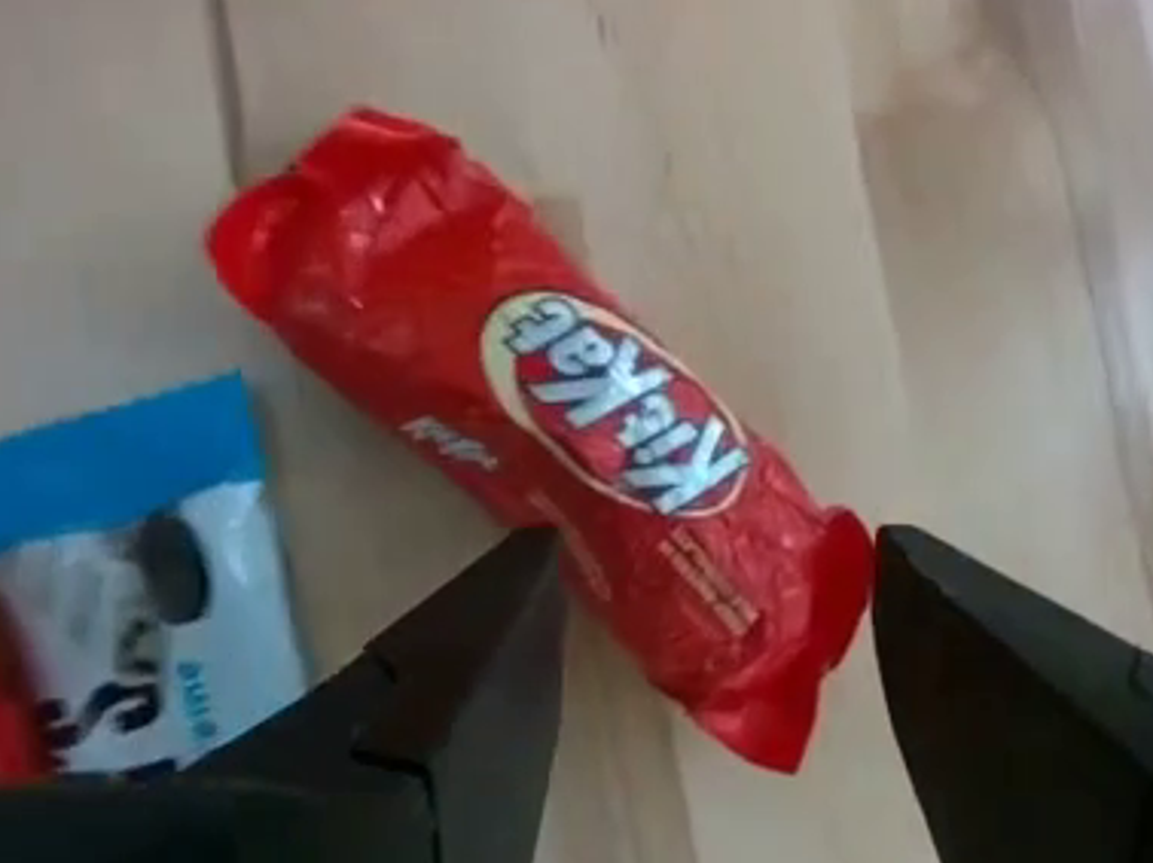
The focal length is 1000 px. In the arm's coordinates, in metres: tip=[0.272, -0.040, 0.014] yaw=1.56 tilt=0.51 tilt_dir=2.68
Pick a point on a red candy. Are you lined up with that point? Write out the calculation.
Red candy: pixel (550, 449)
Where the gripper would land: (735, 580)
Error right in the image ~ -0.021 m
Error up in the image ~ 0.015 m
Image right, in the arm's axes = (cos(yaw), sin(yaw)) = (cos(1.56), sin(1.56)) = (0.011, 1.000)
Image up, in the arm's axes = (-sin(yaw), cos(yaw)) = (-1.000, 0.011)
Move = error right * image right + error up * image up = -0.021 * (0.011, 1.000) + 0.015 * (-1.000, 0.011) = (-0.015, -0.021) m
New position = tip + move = (0.272, -0.040) + (-0.015, -0.021) = (0.257, -0.061) m
Length of the move = sqrt((-0.015)**2 + (-0.021)**2) = 0.026 m
Lined up (within 0.02 m)? 0.026 >= 0.02, so no
